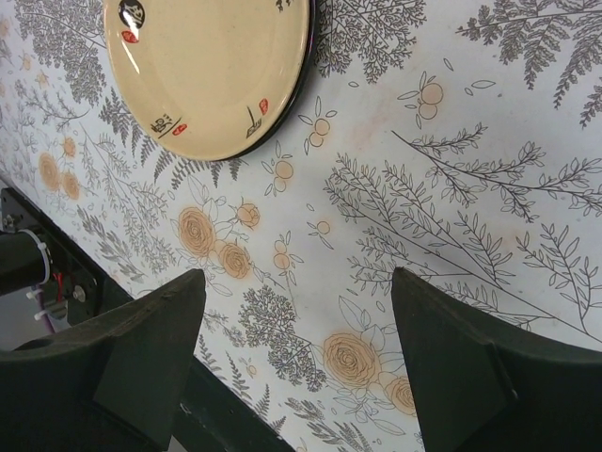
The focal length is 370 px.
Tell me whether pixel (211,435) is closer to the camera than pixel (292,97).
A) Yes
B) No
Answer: B
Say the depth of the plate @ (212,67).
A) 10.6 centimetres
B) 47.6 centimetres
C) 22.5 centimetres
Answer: C
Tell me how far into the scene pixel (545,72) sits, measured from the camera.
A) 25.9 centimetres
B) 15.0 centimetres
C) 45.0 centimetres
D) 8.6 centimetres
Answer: B
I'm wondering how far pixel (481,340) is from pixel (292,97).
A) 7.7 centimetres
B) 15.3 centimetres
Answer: B
